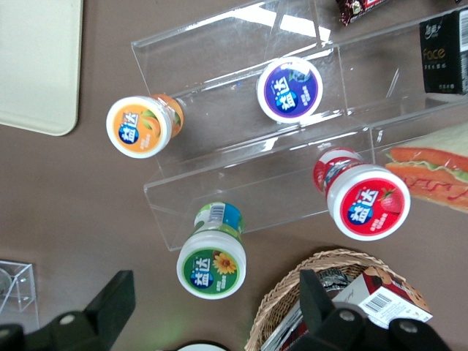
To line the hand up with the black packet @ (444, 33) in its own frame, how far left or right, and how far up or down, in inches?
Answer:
right 8 / up 7
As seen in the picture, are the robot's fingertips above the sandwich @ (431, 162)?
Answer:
nope
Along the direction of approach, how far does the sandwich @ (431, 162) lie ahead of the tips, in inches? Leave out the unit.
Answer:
3
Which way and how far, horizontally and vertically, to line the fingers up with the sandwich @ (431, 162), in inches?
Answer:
right 7 / up 2
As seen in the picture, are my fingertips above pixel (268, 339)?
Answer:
yep
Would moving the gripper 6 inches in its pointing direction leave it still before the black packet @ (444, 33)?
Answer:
nope
